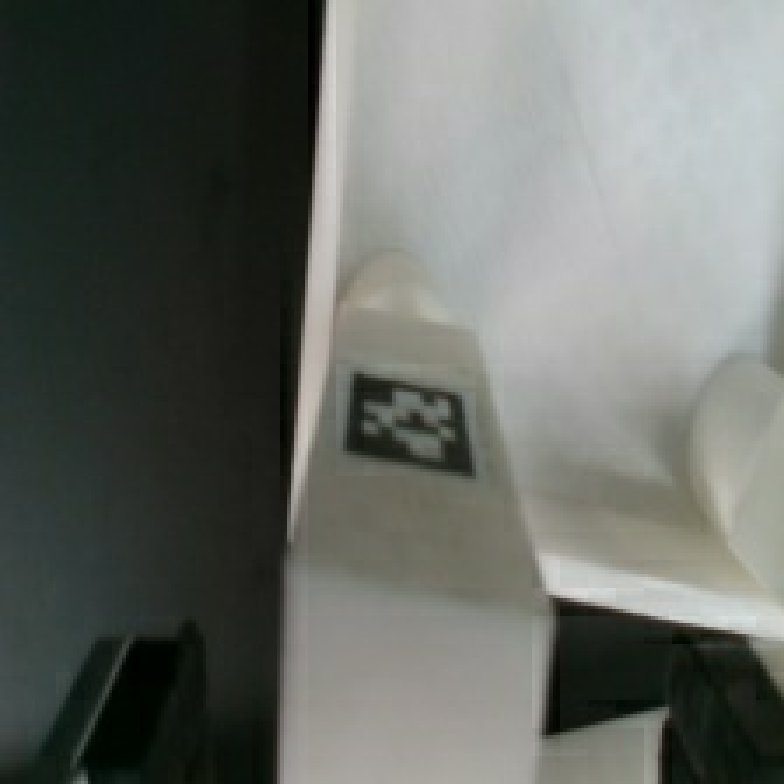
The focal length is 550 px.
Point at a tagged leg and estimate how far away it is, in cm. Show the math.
Pixel: (414, 526)
Edges: (299, 521), (519, 521)
Size in pixels = 519 − 299 = 220 px
Physical size ≈ 2.8 cm
Depth = focal length × physical size / size in pixels = 550 × 2.8 / 220 = 7.0 cm
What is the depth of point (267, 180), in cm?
15.2
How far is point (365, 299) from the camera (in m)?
0.152
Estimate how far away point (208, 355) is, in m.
0.158
